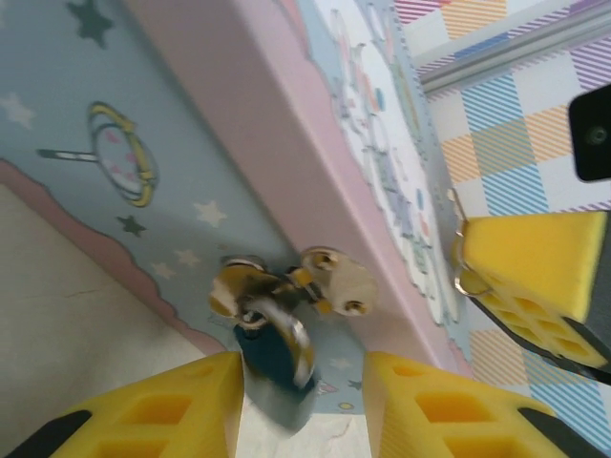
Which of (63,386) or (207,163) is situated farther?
(63,386)

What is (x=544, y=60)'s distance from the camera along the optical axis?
645 mm

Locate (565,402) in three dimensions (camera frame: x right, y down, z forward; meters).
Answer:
(0.395, 0.256, 0.552)

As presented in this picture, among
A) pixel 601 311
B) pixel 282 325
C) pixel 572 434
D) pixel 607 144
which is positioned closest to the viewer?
pixel 572 434

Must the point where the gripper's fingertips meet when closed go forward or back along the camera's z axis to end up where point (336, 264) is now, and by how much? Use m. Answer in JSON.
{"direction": "back", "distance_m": 0.024}

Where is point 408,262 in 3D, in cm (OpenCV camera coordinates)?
(2.4, 0.7, 8.2)

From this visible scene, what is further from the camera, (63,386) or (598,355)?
(598,355)

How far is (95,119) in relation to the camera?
6.2 centimetres

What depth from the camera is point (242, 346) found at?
0.084 m

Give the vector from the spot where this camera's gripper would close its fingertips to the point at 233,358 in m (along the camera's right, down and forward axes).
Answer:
(-0.016, -0.006, -0.008)

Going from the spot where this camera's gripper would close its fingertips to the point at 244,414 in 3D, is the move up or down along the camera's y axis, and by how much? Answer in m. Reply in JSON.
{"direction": "down", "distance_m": 0.031}

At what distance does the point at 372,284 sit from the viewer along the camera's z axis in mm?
71

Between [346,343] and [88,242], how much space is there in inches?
2.66

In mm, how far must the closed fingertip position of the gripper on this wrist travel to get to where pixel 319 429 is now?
102

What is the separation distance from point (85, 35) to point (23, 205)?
0.171 ft

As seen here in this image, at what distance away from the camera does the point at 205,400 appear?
67 mm

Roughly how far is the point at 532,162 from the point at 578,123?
1.747ft

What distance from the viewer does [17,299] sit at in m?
0.081

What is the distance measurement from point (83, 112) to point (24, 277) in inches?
1.80

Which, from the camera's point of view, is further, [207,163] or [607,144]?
[607,144]

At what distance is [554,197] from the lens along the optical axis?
1.991 ft

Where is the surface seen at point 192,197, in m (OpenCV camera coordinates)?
(-0.019, -0.006, 0.067)

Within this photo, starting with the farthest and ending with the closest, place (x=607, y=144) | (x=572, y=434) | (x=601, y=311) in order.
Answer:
(x=607, y=144) > (x=601, y=311) > (x=572, y=434)

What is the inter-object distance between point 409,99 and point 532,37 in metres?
0.687

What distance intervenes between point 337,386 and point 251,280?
5.4 centimetres

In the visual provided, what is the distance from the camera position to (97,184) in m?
0.074

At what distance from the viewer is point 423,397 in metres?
0.070
